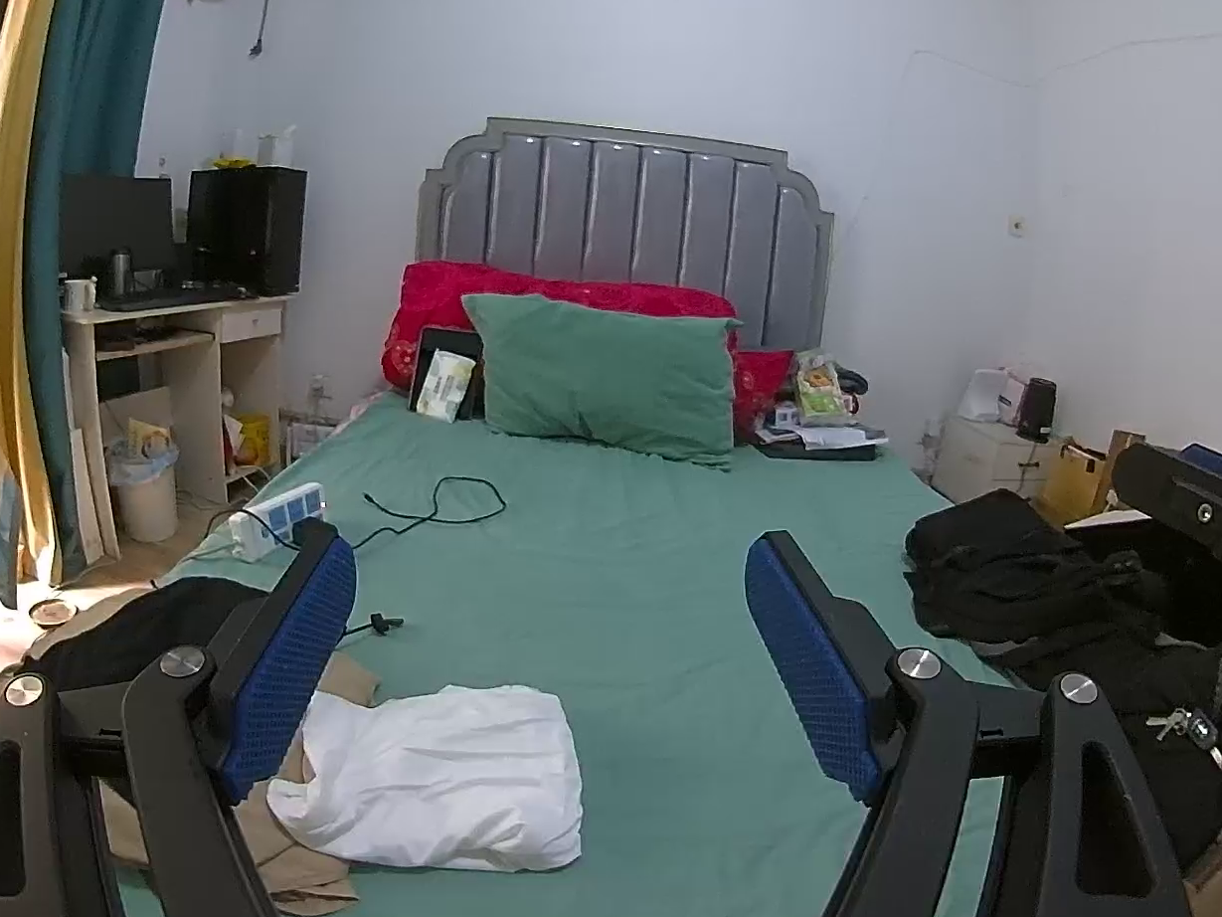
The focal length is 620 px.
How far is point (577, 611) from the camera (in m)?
0.792
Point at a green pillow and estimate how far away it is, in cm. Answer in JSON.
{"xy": [643, 383], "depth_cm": 146.4}
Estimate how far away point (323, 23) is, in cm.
197.2
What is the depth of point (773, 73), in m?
1.979
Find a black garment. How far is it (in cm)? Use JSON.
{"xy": [996, 572], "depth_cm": 71.3}
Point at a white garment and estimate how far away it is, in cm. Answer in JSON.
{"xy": [466, 779], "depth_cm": 43.5}
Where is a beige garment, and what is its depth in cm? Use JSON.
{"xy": [295, 863], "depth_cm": 31.9}
